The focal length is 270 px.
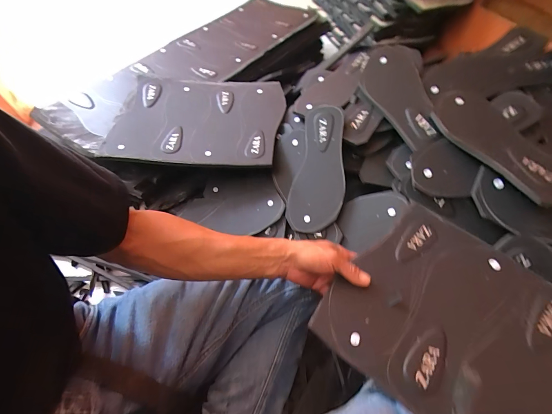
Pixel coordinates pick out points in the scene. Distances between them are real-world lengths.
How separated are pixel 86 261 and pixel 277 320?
0.408 metres

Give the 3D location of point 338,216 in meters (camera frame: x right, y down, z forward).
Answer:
(0.116, 0.018, 0.507)

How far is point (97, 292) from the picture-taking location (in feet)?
1.785

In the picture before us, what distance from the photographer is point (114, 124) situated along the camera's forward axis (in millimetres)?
567

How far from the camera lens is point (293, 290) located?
412 mm

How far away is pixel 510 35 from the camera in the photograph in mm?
529

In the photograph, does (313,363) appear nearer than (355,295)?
No

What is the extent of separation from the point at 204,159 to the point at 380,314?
0.408 meters

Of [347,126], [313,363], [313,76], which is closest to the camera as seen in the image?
[313,363]

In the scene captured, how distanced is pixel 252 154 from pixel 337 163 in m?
0.165

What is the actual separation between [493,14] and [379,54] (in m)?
0.570

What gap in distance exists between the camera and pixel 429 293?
1.186ft

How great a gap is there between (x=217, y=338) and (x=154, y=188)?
0.368 metres

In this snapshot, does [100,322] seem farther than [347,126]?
No

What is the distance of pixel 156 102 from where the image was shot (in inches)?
24.65

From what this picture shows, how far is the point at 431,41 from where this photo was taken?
889 millimetres

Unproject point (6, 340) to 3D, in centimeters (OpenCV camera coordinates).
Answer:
(-35.7, 17.7, 36.1)

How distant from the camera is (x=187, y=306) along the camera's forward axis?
39.7cm

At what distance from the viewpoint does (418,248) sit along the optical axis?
39.5 centimetres

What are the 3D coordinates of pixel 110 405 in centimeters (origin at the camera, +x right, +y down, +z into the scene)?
(-18.4, 22.0, 30.3)

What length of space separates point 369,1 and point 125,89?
77.2 centimetres

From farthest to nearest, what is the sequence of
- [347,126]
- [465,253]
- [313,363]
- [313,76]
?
[313,76] → [347,126] → [313,363] → [465,253]
